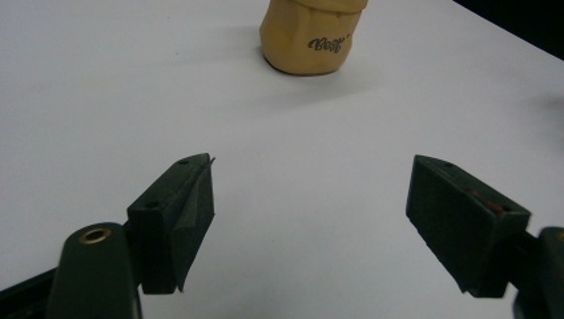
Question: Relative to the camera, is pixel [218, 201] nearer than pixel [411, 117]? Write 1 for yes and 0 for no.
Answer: 1

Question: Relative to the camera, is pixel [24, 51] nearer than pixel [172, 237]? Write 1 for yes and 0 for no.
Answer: 0

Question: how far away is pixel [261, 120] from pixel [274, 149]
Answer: 3.0 cm

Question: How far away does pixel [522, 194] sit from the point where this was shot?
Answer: 22.0 cm

